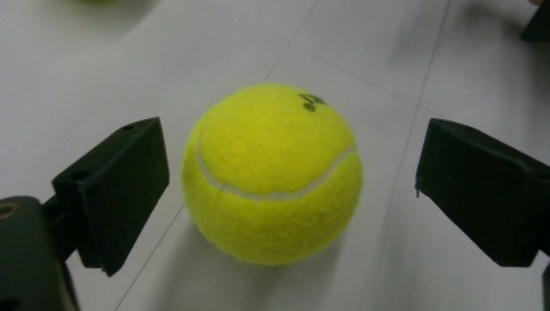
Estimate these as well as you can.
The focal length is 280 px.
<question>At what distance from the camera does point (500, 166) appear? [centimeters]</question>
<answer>6.8 centimetres.</answer>
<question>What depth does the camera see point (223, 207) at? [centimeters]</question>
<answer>8.2 centimetres.</answer>
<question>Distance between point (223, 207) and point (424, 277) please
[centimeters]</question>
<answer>10.9 centimetres.</answer>
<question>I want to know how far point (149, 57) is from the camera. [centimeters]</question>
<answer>16.5 centimetres.</answer>
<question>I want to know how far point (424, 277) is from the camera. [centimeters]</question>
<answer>13.3 centimetres.</answer>
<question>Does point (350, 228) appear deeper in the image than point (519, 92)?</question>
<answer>No.</answer>
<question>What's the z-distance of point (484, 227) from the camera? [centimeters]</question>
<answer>7.3 centimetres.</answer>
